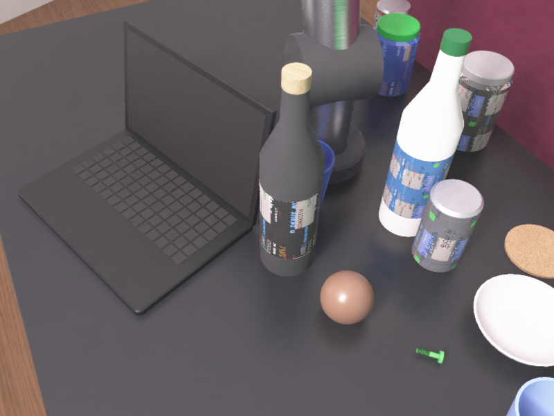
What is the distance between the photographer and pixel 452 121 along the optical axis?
0.638 metres

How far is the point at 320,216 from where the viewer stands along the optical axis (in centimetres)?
80.5

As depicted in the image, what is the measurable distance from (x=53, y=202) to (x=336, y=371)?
478 millimetres

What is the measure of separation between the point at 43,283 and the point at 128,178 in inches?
8.00

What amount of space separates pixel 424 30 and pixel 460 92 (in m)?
0.754

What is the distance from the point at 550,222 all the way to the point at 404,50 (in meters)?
0.369

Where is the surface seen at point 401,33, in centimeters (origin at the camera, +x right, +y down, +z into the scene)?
(21.0, -29.4, 90.7)

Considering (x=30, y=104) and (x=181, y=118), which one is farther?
(x=30, y=104)

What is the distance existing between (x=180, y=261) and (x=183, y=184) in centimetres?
14.8

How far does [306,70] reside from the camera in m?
0.534

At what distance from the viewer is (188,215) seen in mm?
785

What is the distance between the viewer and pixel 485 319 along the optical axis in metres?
0.684

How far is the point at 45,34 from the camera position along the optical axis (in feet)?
3.706

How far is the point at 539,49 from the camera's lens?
1199mm

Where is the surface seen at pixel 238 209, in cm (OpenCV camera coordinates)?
(-5.6, 0.2, 78.2)

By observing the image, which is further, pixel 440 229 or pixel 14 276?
pixel 14 276

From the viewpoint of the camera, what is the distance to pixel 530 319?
0.690 metres

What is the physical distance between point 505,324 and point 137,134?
24.64 inches

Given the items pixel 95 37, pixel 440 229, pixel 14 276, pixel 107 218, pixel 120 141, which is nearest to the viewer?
pixel 440 229

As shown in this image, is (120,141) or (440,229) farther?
(120,141)

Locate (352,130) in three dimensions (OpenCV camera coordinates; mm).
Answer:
(124, -128, 886)

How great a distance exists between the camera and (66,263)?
740 millimetres

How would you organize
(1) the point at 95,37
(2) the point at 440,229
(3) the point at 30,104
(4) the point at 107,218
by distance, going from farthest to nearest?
(1) the point at 95,37 → (3) the point at 30,104 → (4) the point at 107,218 → (2) the point at 440,229
